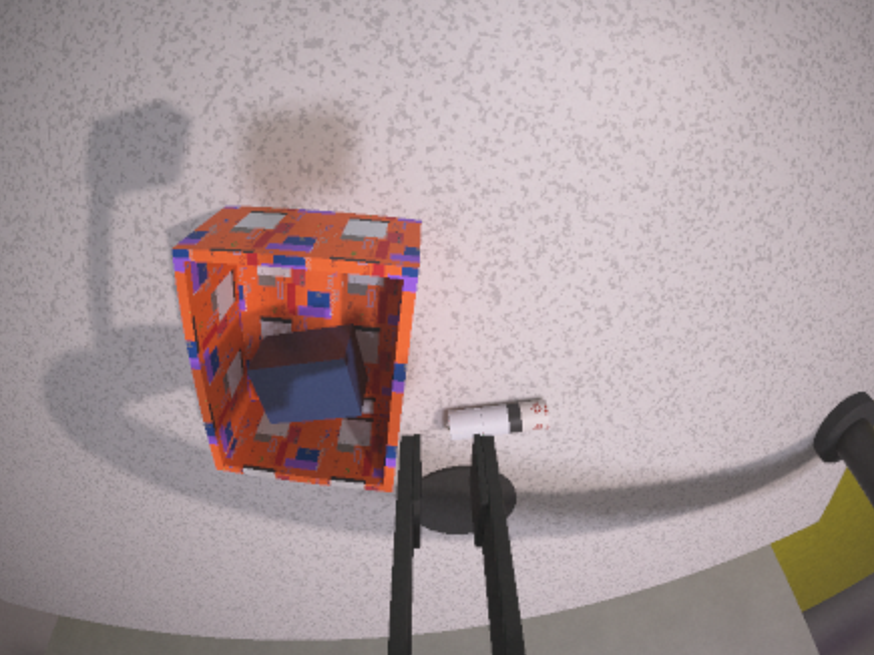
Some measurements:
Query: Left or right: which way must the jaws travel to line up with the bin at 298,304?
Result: left
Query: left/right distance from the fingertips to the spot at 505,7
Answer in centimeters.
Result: 3.3 centimeters to the right
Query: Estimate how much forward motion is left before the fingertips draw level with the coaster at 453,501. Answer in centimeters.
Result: 14.6 centimeters
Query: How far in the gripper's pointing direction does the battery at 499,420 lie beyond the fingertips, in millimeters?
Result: 128 millimeters
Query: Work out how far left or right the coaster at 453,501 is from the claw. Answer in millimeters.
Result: 12 millimeters to the right
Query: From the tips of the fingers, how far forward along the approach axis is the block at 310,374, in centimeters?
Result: 10.3 centimeters
